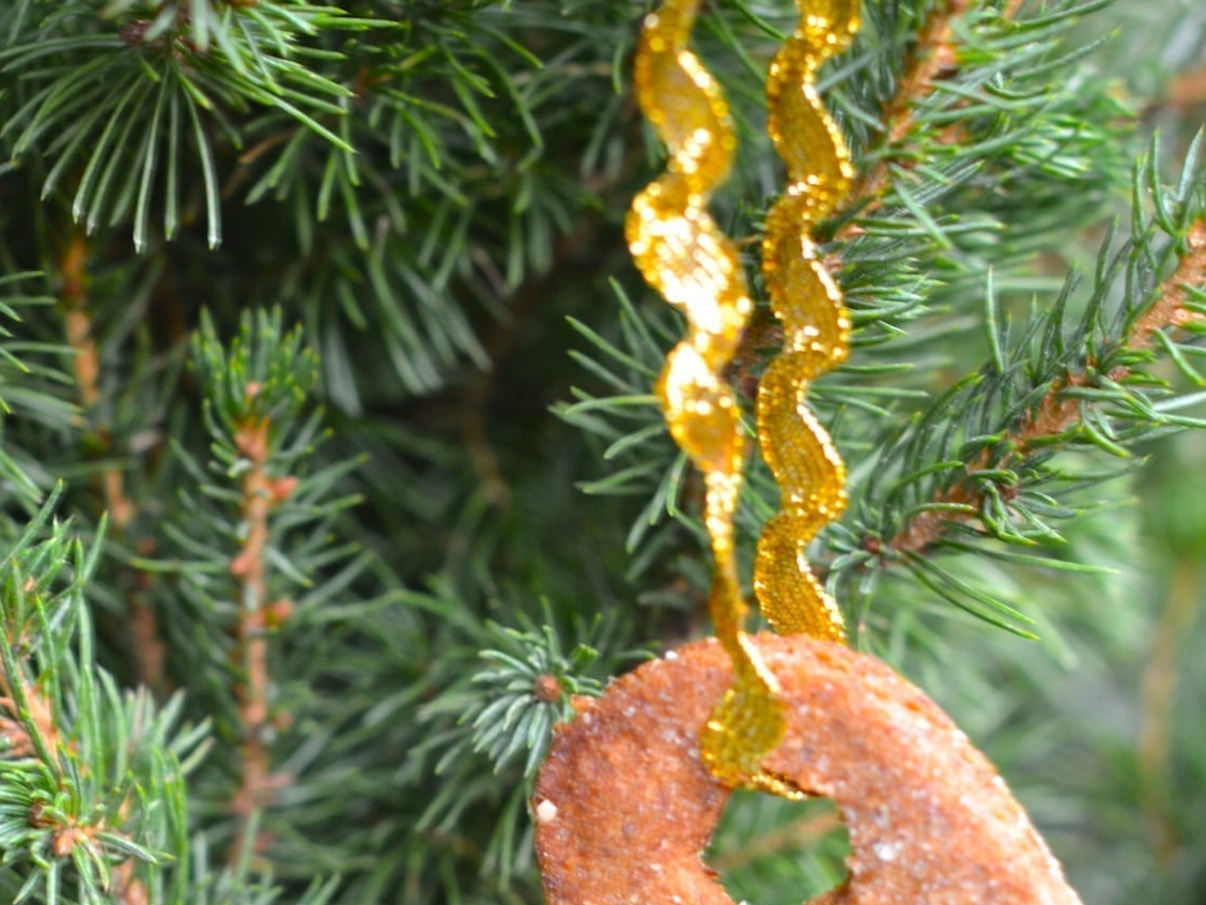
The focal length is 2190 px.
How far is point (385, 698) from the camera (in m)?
0.23
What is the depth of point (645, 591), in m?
0.22
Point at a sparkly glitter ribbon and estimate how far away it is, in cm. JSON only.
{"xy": [799, 248], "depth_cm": 18.5}
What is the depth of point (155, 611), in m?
0.22
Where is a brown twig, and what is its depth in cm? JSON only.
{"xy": [108, 463], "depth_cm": 21.2}
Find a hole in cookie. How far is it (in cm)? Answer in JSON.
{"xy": [777, 850], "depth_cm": 23.7}
